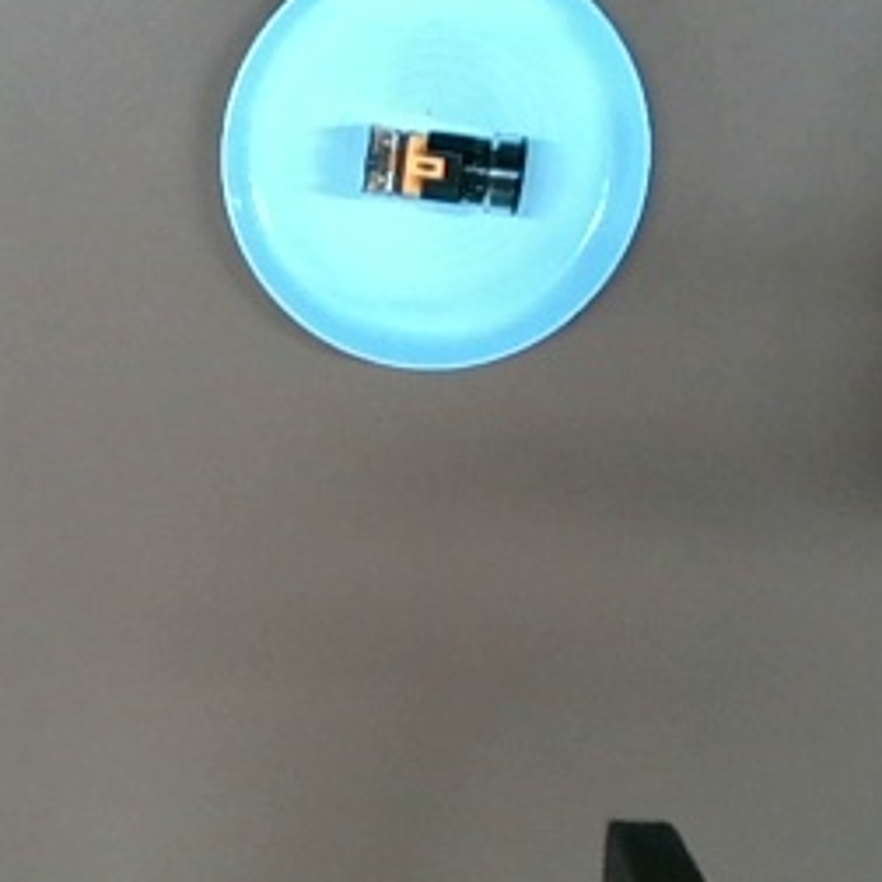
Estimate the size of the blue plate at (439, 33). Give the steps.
Real size ~ 18.6 cm
Edge pixels: (282, 307), (589, 0)
Size in pixels = sqrt((589 - 282)**2 + (307 - 0)**2) = 434 px
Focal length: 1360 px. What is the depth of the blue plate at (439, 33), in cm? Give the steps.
Distance from the camera = focal length * real size / size in pixels = 1360 * 18.6 / 434 = 58.3 cm
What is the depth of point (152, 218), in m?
0.611
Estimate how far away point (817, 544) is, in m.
0.641
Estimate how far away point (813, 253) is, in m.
0.610
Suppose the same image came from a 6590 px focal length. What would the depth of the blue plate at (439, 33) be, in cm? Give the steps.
Distance from the camera = focal length * real size / size in pixels = 6590 * 18.6 / 434 = 282.4 cm
